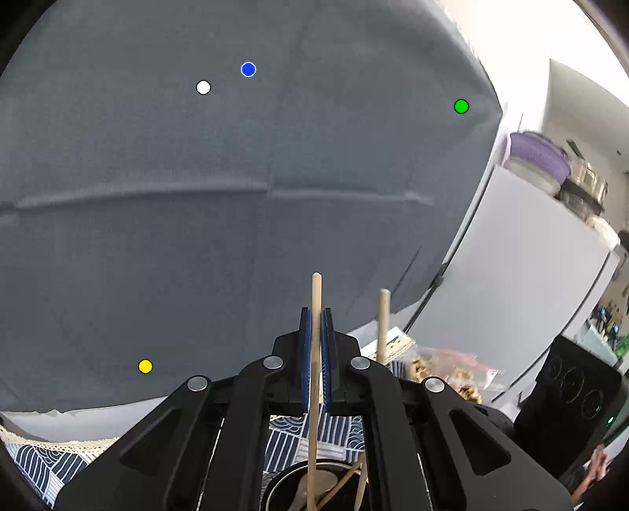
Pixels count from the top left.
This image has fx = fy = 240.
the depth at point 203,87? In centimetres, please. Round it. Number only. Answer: 12
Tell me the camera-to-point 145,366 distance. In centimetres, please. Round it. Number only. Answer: 22
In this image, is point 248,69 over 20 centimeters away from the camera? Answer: no
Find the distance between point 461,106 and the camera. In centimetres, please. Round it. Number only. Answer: 29
